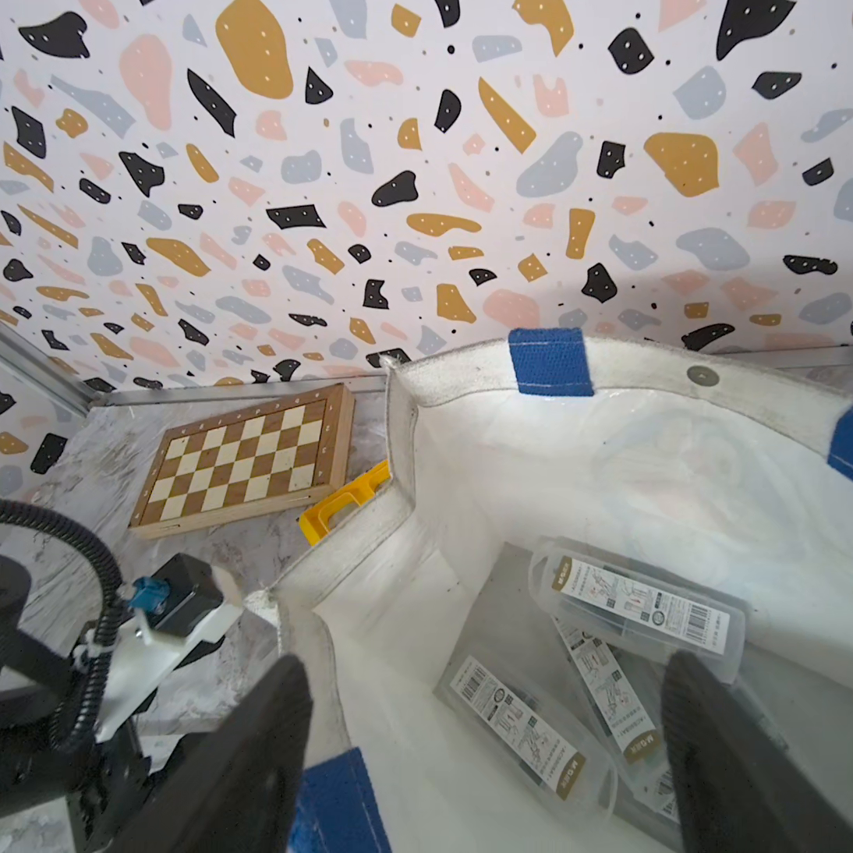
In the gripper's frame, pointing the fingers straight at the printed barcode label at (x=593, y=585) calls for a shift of 7.0 cm right and 18.3 cm down.
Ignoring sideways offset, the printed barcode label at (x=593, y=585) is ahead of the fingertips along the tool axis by 19.6 cm.
